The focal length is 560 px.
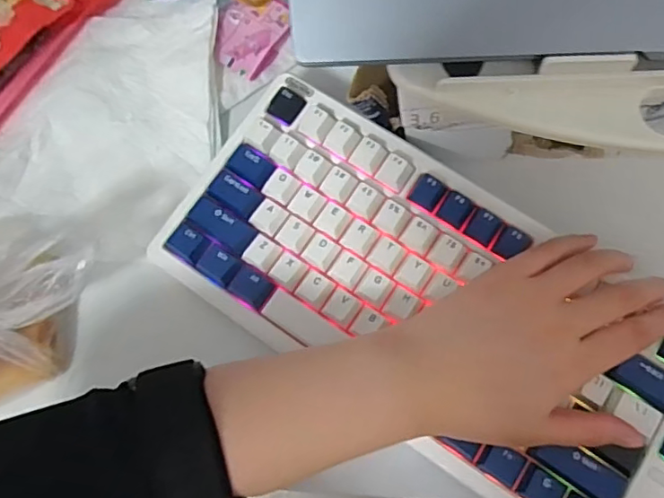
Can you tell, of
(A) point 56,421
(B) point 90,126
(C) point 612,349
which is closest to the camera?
(A) point 56,421

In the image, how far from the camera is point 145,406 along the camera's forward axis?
23.3 centimetres

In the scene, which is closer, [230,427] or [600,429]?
[230,427]

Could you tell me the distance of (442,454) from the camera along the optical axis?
300 mm

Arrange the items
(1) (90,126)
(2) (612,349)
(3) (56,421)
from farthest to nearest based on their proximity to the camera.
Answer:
(1) (90,126), (2) (612,349), (3) (56,421)

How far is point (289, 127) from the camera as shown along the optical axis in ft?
1.143

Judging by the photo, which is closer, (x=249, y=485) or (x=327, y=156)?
(x=249, y=485)

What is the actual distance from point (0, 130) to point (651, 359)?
422 millimetres

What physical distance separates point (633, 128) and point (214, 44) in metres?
0.282

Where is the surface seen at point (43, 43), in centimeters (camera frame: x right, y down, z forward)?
(-18.7, -14.0, 40.2)

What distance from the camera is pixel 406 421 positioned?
258mm

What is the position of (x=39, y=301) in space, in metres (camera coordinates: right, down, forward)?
(-0.144, 0.024, 0.322)

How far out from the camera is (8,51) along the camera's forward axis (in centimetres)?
39.3

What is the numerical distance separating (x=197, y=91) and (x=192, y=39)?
0.039 m

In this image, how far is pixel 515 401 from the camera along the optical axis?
26.0cm

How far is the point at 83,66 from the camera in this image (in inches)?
15.86

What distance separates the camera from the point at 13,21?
390 millimetres

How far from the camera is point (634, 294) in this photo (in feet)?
0.866

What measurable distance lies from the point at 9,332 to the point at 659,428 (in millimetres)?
349

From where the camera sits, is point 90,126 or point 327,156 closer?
point 327,156

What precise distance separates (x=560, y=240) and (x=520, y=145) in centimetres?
7.8

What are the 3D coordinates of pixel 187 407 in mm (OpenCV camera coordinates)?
(-52, 59, 235)

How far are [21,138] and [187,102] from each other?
0.353 ft
